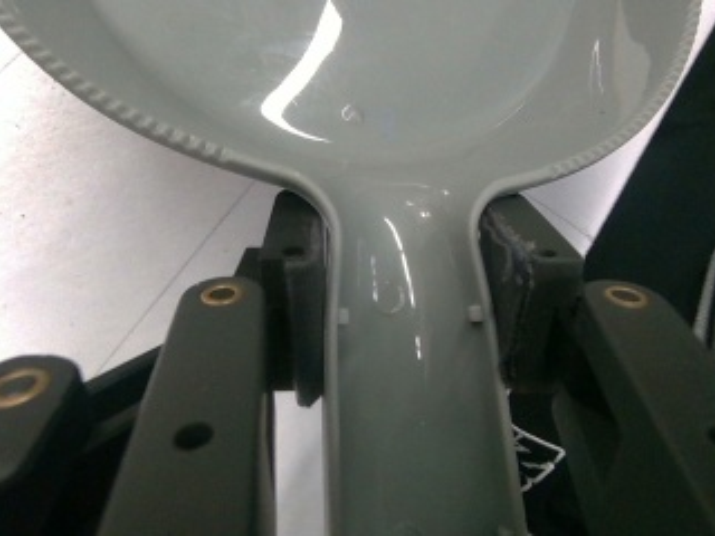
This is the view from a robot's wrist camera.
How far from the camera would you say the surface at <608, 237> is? 24.8 cm
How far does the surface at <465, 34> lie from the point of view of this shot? 12.6 cm
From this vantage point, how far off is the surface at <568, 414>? 8.1 cm
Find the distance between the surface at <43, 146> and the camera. 15.6 cm
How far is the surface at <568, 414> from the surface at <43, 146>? 16.9 cm
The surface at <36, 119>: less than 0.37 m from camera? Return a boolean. True
